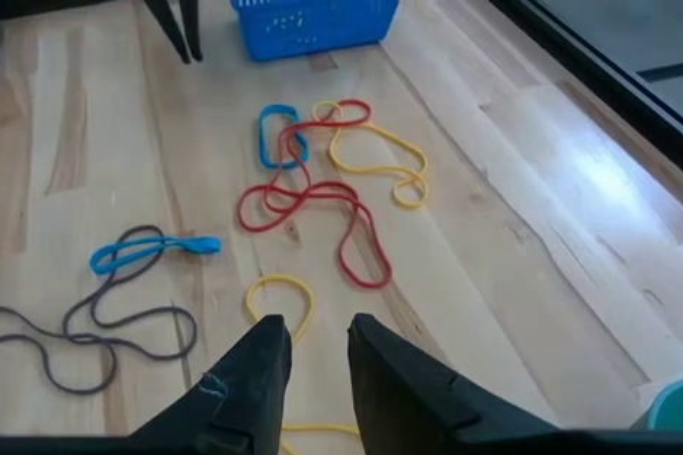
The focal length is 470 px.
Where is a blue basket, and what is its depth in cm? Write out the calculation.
Location: (292, 28)
Endpoints: (241, 30), (387, 30)
Apparent size = 387 - 241 = 146 px
Real size ≈ 13.2 cm
Depth = focal length · real size / apparent size = 470 · 13.2 / 146 = 42.5 cm
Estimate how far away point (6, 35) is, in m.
0.477
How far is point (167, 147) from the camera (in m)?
0.363
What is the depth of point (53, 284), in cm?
29.3
